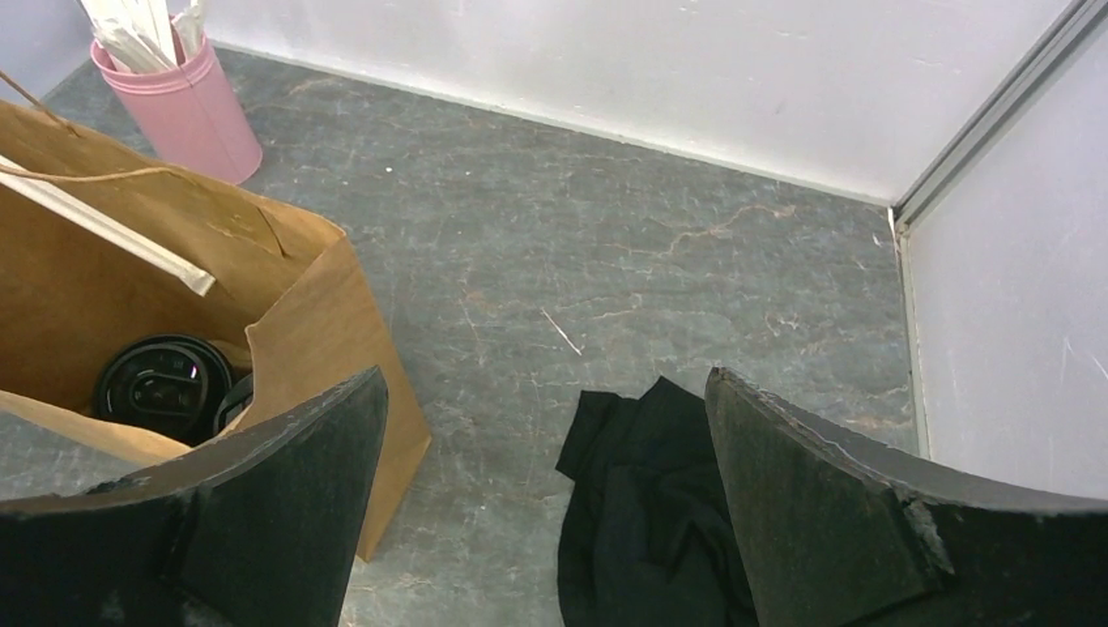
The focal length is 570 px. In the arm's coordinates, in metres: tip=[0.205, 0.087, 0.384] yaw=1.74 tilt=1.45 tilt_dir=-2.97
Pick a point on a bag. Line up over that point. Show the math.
Bag: at (286, 312)
Spot straight below the gripper: (521, 579)
Error right in the picture ≈ -0.110 m
Error up in the picture ≈ 0.065 m
Picture right, in the arm's axes = (cos(yaw), sin(yaw)) = (cos(1.74), sin(1.74)) = (-0.168, 0.986)
Picture up, in the arm's axes = (-sin(yaw), cos(yaw)) = (-0.986, -0.168)
Move = error right × picture right + error up × picture up = -0.110 × (-0.168, 0.986) + 0.065 × (-0.986, -0.168) = (-0.046, -0.119) m
Goal = tip + move = (0.205, 0.087) + (-0.046, -0.119) = (0.159, -0.032) m
Distance to move = √((-0.046)² + (-0.119)²) = 0.128 m
Already lined up (within 0.02 m)? 0.128 ≥ 0.02, so no
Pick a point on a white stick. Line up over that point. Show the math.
White stick: at (55, 201)
Spot straight below the gripper: (521, 579)
Error right in the picture ≈ -0.261 m
Error up in the picture ≈ 0.146 m
Picture right, in the arm's axes = (cos(yaw), sin(yaw)) = (cos(1.74), sin(1.74)) = (-0.168, 0.986)
Picture up, in the arm's axes = (-sin(yaw), cos(yaw)) = (-0.986, -0.168)
Move = error right × picture right + error up × picture up = -0.261 × (-0.168, 0.986) + 0.146 × (-0.986, -0.168) = (-0.100, -0.282) m
Goal = tip + move = (0.205, 0.087) + (-0.100, -0.282) = (0.105, -0.195) m
Distance to move = √((-0.100)² + (-0.282)²) = 0.299 m
Already lined up (within 0.02 m)? 0.299 ≥ 0.02, so no
